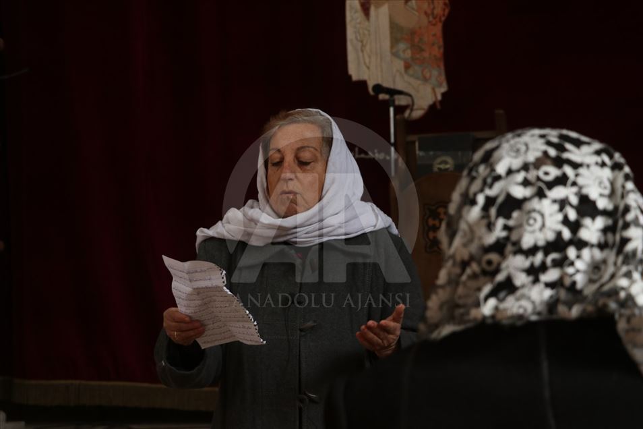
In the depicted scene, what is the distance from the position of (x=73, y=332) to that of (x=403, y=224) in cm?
212

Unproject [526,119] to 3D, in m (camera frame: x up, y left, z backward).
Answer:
(0.49, -1.06, -8.00)

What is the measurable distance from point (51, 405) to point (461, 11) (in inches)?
122

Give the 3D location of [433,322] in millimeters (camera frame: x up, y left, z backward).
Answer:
(-146, -151, -2096)

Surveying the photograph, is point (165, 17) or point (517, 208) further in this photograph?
point (165, 17)

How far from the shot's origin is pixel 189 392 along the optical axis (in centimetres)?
815

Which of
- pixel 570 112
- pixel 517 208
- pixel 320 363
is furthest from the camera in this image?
pixel 570 112

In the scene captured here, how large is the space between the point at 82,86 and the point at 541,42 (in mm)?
2550

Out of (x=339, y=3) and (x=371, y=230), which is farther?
(x=339, y=3)

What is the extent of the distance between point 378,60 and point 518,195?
240 inches

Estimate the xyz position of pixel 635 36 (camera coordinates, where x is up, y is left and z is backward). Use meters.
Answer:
(0.88, -1.55, -7.67)

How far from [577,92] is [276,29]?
168cm

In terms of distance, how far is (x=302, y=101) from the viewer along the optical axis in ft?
27.5

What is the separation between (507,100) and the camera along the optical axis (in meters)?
8.05

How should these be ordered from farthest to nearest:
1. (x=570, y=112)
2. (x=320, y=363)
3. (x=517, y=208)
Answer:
(x=570, y=112) > (x=320, y=363) > (x=517, y=208)

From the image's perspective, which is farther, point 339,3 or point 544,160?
point 339,3

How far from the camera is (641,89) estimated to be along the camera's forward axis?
768 centimetres

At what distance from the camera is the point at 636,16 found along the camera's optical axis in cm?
765

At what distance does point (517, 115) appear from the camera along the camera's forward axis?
26.3ft

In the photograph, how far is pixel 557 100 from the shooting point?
312 inches

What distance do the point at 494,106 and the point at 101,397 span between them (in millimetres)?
2650

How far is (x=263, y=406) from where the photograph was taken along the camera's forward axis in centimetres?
353

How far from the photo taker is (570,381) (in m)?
1.91
